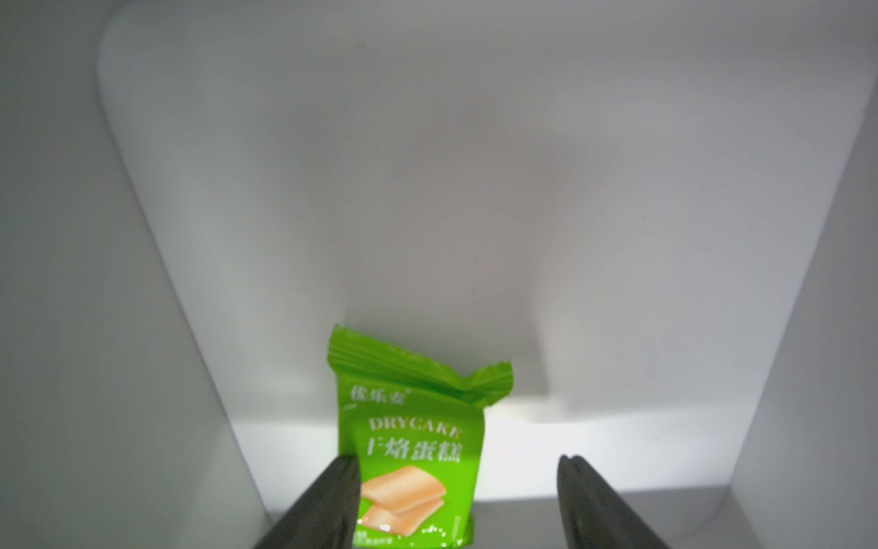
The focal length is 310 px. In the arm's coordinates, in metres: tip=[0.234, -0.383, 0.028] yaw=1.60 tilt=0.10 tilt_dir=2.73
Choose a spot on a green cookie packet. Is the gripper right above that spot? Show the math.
Green cookie packet: pixel (409, 408)
Spot straight below the gripper: (444, 455)
Gap right in the picture ≈ -0.009 m
Gap up in the picture ≈ 0.019 m
Picture right, in the arm's axes = (cos(yaw), sin(yaw)) = (cos(1.60), sin(1.60)) = (-0.029, 1.000)
Picture up, in the arm's axes = (-sin(yaw), cos(yaw)) = (-1.000, -0.029)
Move = gap right × picture right + gap up × picture up = -0.009 × (-0.029, 1.000) + 0.019 × (-1.000, -0.029) = (-0.019, -0.010) m
Target = tip + move = (0.234, -0.383) + (-0.019, -0.010) = (0.215, -0.393) m
Distance to move = √((-0.019)² + (-0.010)²) = 0.021 m
Lined up (within 0.02 m)? 0.021 ≥ 0.02, so no
